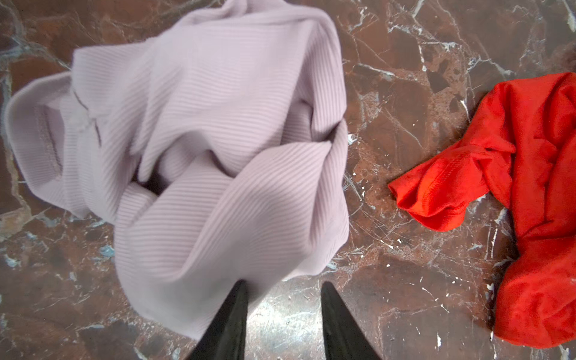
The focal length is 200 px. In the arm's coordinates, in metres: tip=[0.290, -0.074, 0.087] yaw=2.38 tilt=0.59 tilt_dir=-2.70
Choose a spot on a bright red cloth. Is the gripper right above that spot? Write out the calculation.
Bright red cloth: pixel (513, 156)
Where the gripper would land: (262, 250)
Gap right in the picture: about 0.277 m
Gap up in the picture: about 0.085 m
Picture right, in the arm's axes = (cos(yaw), sin(yaw)) = (cos(2.38), sin(2.38)) = (-0.724, 0.690)
Picture up, in the arm's axes = (-sin(yaw), cos(yaw)) = (-0.690, -0.724)
Move = gap right * picture right + gap up * picture up = 0.277 * (-0.724, 0.690) + 0.085 * (-0.690, -0.724) = (-0.259, 0.130) m
New position = tip + move = (0.290, -0.074) + (-0.259, 0.130) = (0.031, 0.056) m
Distance to move = sqrt((-0.259)^2 + 0.130^2) = 0.290 m
Lined up (within 0.02 m)? 0.290 >= 0.02, so no
